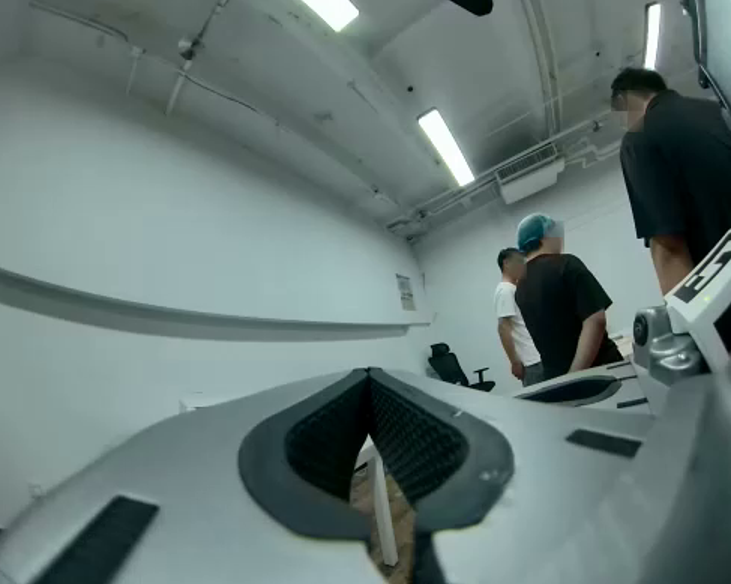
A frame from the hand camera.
What's the z-distance of the point at <449, 341> from the camera?
=> 3.35m
In this image, is the point at <500, 392> over 4m away from the camera? Return a boolean.
=> false
Which of the point at <282, 370> or the point at <230, 347> is the shorter distance from the camera?
=> the point at <230, 347>
